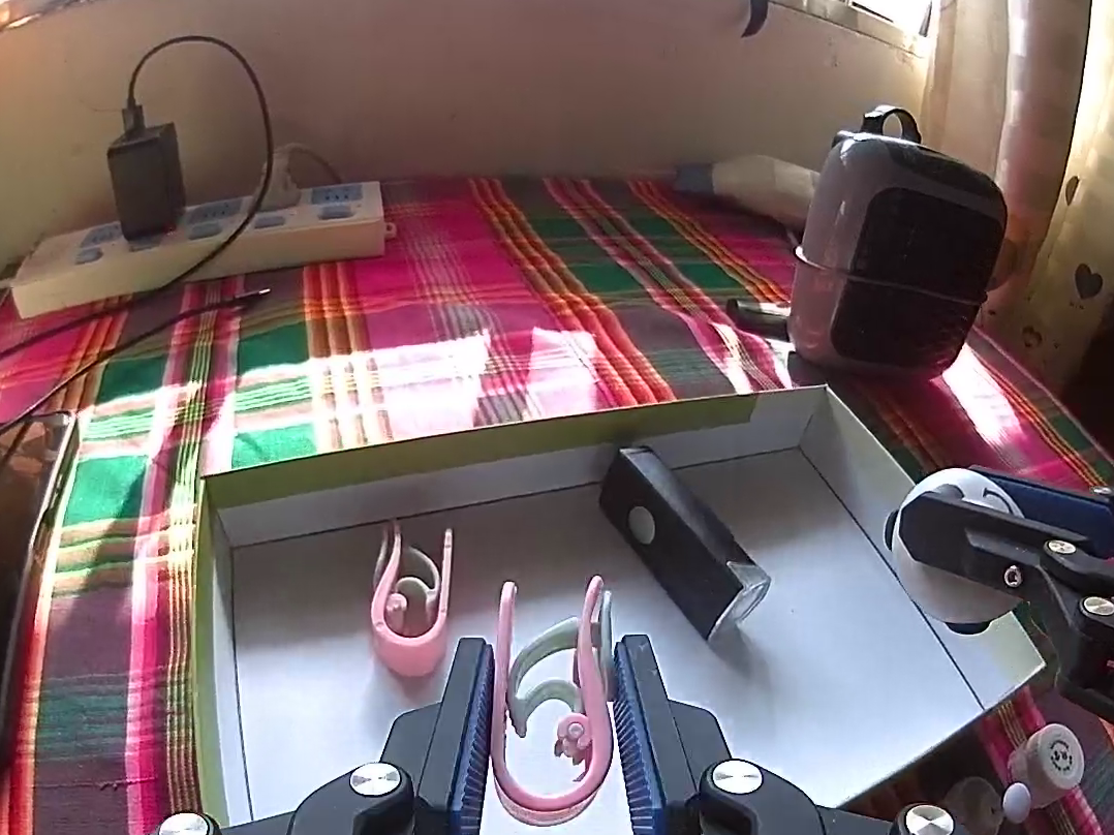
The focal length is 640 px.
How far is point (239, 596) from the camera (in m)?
0.187
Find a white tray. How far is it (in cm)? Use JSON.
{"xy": [894, 681], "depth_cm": 19.1}
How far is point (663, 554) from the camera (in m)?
0.205
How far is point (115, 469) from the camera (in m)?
0.218
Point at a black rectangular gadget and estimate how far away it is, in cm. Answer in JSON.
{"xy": [682, 552], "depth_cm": 19.7}
